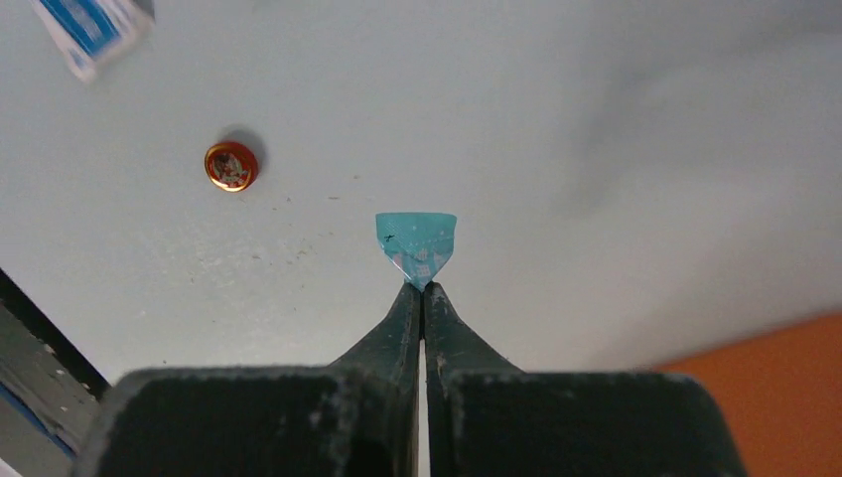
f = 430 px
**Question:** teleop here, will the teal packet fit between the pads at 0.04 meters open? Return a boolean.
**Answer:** true

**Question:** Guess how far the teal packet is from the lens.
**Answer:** 0.131 meters

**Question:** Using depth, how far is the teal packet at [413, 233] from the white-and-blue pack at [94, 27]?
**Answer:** 0.185 meters

